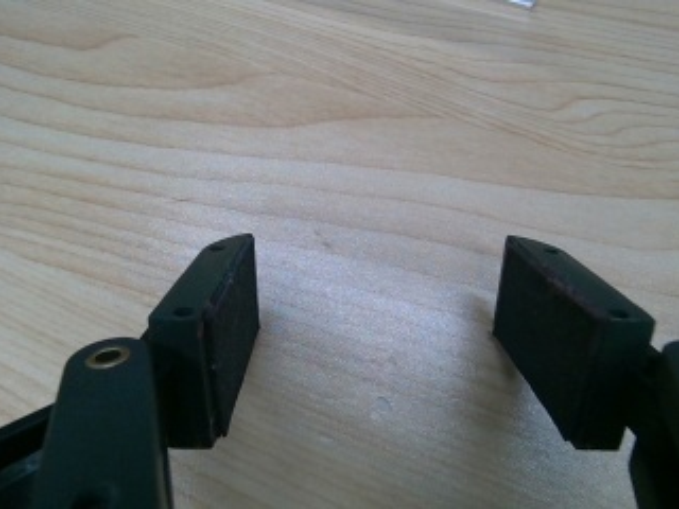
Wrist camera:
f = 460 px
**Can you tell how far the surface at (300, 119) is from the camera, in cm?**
About 13.6 centimetres

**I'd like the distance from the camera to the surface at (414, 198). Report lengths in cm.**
About 12.3 centimetres

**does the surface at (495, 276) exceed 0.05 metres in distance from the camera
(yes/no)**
Yes

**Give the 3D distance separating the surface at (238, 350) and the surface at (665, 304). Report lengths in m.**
About 0.100 metres

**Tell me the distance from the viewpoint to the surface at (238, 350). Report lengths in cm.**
About 8.0 centimetres

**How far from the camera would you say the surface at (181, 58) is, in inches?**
About 5.9 inches

